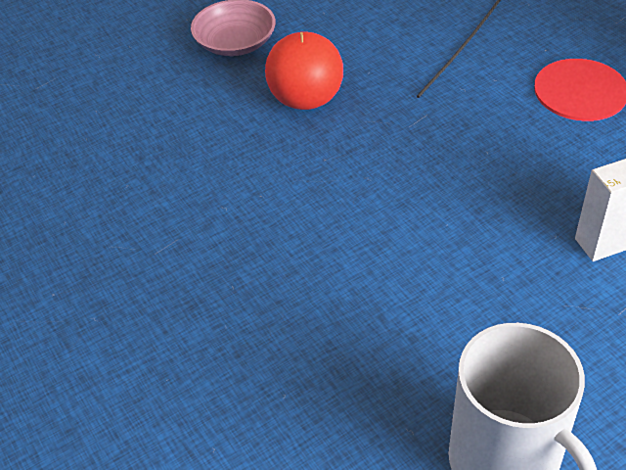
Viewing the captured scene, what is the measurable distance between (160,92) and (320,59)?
0.183m

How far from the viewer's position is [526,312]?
75.9cm

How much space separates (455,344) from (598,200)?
0.163 m

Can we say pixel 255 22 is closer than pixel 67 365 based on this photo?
No

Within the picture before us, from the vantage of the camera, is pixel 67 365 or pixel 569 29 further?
pixel 569 29

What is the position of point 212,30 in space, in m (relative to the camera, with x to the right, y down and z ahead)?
(-0.110, -0.223, 1.023)

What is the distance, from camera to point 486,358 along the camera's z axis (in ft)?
2.101

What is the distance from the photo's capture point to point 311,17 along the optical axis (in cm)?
104.0

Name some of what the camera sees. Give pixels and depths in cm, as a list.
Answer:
- bowl [233, 26]: 102.9 cm

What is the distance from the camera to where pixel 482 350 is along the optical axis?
62.8 cm

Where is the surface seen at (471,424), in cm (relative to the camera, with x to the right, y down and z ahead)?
(10.2, 12.1, 59.7)

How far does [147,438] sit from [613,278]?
0.400 metres

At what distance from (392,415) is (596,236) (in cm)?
23.0

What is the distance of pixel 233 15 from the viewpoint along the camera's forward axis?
1.032 metres

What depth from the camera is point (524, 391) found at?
67.1cm

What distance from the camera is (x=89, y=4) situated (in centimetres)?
107.8

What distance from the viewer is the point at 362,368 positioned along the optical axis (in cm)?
73.2

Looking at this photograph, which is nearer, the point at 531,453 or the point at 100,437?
the point at 531,453
